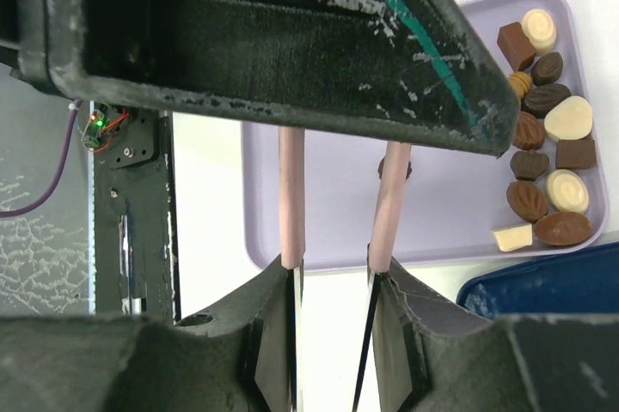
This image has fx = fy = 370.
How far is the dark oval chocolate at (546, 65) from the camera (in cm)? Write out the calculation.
Physical size ≈ 2.2 cm
Opposite edges: (543, 55), (551, 82)
Apparent size = √((551 − 543)² + (82 − 55)²) = 28 px
Distance = focal length × physical size ÷ apparent size = 370 × 2.2 ÷ 28 = 29.1 cm
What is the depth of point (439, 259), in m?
0.31
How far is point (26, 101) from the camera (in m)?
0.53
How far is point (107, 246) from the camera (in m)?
0.44
